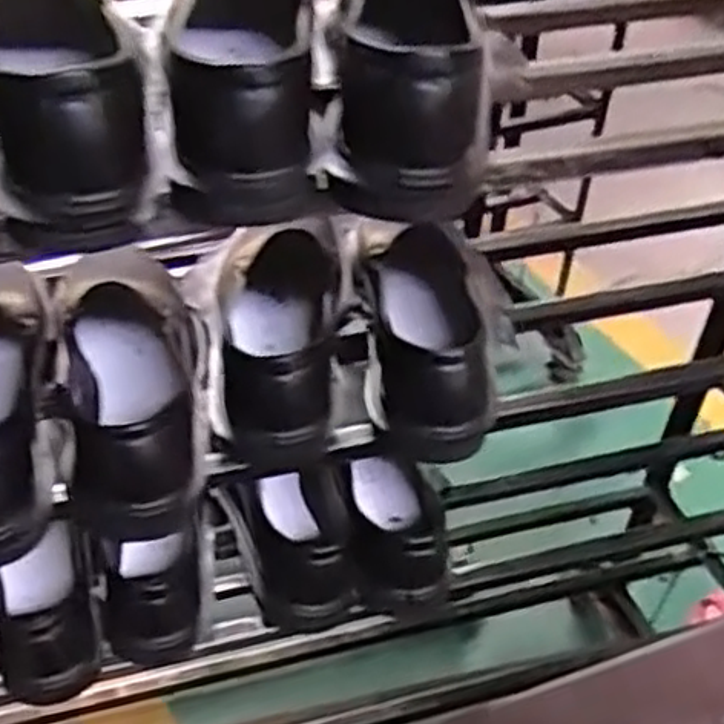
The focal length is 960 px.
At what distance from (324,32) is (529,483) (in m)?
0.545

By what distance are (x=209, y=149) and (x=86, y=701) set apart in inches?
29.00

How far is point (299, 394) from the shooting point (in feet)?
2.208

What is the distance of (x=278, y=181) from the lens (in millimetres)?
513

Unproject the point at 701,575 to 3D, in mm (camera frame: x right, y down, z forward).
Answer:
(425, 271, 1260)

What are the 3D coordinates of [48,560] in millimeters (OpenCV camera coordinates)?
(-263, 166, 781)

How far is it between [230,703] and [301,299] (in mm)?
847

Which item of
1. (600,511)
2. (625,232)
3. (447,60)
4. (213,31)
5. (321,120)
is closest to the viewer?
(447,60)

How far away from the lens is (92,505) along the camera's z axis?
0.612 metres

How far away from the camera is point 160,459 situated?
60.6 centimetres

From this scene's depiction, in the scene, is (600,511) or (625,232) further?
(600,511)

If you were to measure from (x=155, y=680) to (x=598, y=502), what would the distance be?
0.619 m

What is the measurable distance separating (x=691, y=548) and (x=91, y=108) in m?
1.028

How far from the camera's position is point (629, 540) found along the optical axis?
0.972 m

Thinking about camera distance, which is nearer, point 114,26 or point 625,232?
point 114,26

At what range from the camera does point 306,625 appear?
861 millimetres

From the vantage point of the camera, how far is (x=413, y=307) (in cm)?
90.4

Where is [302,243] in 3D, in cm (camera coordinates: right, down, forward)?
(-4.8, -9.3, 75.2)

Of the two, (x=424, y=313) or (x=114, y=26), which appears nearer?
(x=114, y=26)

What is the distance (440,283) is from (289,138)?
37.7 centimetres

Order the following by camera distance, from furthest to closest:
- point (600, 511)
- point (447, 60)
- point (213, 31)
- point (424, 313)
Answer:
point (600, 511)
point (424, 313)
point (213, 31)
point (447, 60)

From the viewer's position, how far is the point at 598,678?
66.1 cm

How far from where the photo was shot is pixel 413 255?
33.63 inches
